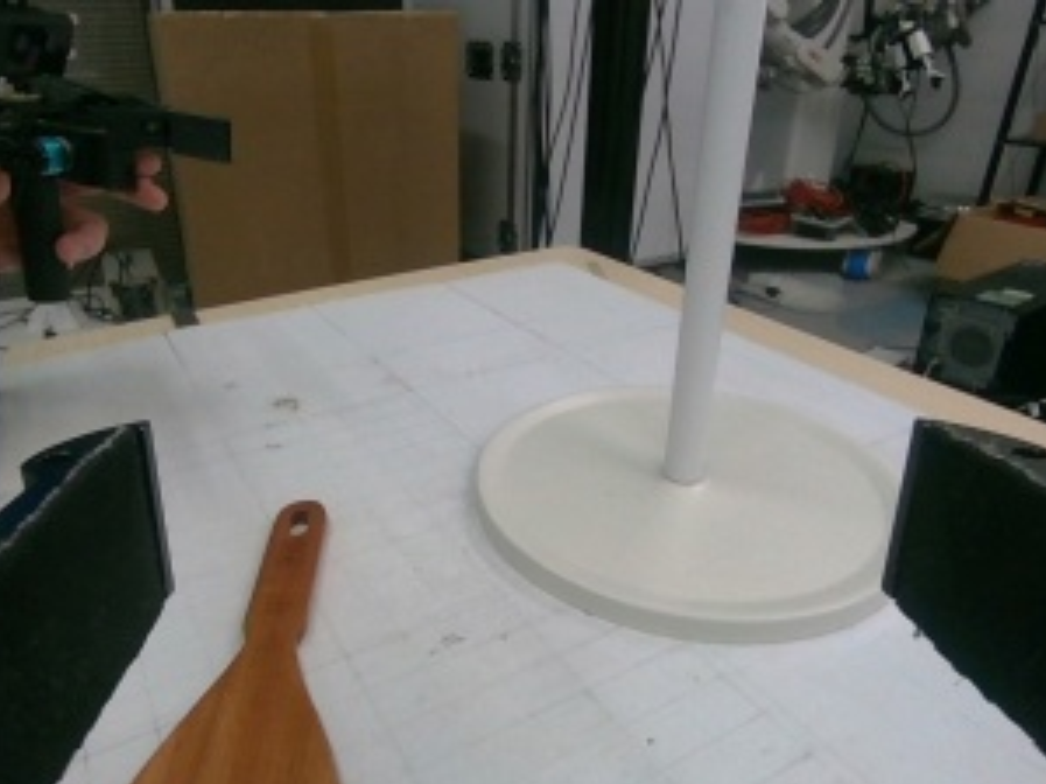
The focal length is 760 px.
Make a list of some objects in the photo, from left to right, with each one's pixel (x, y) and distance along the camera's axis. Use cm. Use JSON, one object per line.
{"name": "cardboard box", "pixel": [344, 127], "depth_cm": 192.7}
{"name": "white round stand", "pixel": [785, 537], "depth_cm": 33.4}
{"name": "white round stand", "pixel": [788, 243], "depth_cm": 276.2}

